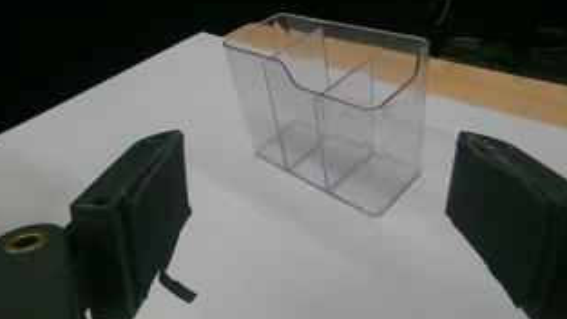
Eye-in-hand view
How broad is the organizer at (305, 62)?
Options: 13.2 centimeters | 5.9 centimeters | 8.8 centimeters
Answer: 13.2 centimeters
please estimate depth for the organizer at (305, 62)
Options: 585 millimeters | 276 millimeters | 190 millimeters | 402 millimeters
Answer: 276 millimeters
